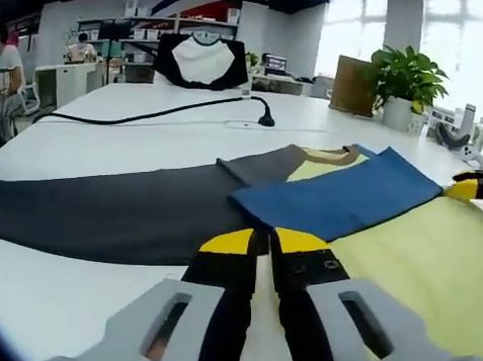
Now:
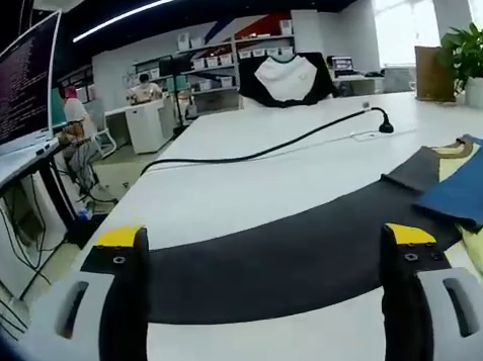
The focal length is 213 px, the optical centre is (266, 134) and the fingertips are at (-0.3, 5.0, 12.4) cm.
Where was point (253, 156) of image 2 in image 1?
[120, 121]
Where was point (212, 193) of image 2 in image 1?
[68, 146]
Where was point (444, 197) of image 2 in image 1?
[274, 198]
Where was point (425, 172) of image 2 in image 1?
[273, 168]
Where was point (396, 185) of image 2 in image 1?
[226, 172]
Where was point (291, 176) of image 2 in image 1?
[137, 143]
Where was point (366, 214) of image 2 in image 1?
[172, 191]
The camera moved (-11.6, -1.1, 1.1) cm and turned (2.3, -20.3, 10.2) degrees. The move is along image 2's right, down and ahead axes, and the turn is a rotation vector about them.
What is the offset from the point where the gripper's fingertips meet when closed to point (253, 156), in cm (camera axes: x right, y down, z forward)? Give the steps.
In image 1: (120, 121)
Lens distortion: too large to triangulate
Depth ≈ 38.9 cm
Right of the camera = (x - centre x) * depth / focal length = (253 - 266) * 38.9 / 213 = -2.4 cm
Down from the camera = (y - centre y) * depth / focal length = (156 - 134) * 38.9 / 213 = 4.0 cm
Offset = (right, down, depth) - fingertips = (-2.4, 4.0, 38.9) - (-0.3, 5.0, 12.4) = (-2.1, -1.0, 26.5) cm
Between the fingers? no
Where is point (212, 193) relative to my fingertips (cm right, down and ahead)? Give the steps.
In image 1: (68, 146)
Lens distortion: too large to triangulate
Depth ≈ 28.5 cm
Right of the camera ≈ -7.7 cm
Down from the camera ≈ 8.3 cm
Offset = (right, down, depth) - fingertips = (-7.7, 8.3, 28.5) - (-0.3, 5.0, 12.4) = (-7.4, 3.3, 16.1) cm
Between the fingers? no
